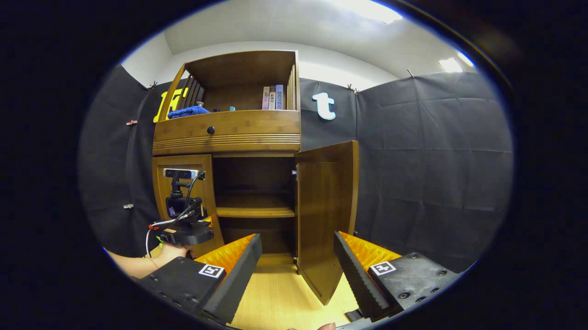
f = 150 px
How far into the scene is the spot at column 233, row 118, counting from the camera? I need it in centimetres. 41.6cm
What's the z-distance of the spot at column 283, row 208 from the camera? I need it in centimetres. 52.3cm
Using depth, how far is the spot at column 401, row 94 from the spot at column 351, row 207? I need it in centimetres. 114.1cm
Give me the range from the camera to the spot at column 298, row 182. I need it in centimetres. 43.2cm
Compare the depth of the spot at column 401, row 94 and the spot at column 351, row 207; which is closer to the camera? the spot at column 351, row 207
